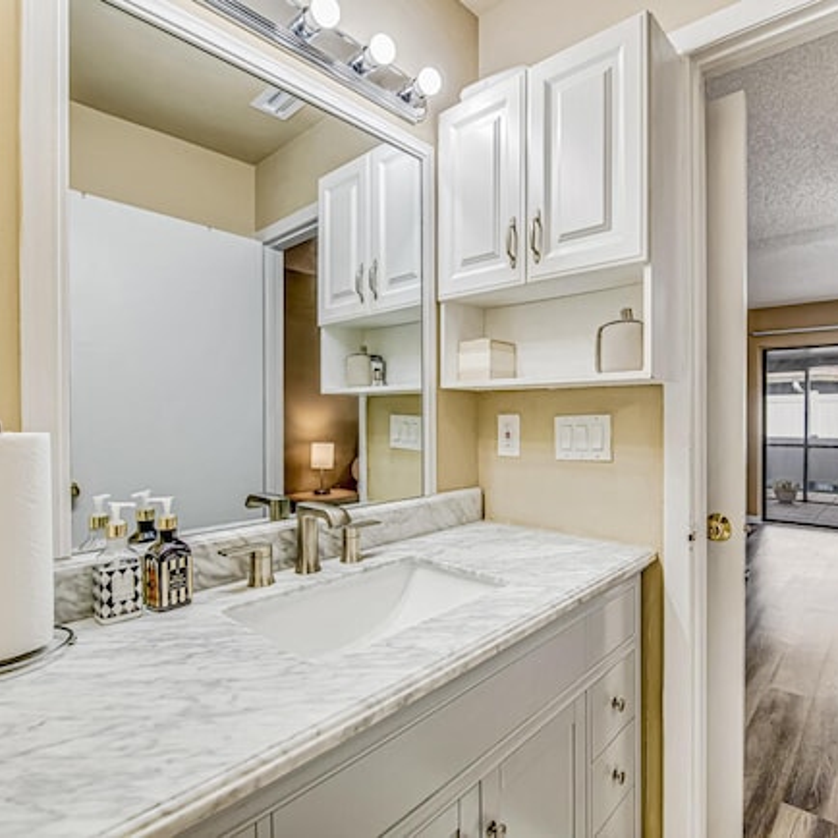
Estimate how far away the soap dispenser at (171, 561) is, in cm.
94.4
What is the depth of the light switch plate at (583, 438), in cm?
154.8
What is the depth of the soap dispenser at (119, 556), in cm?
89.6
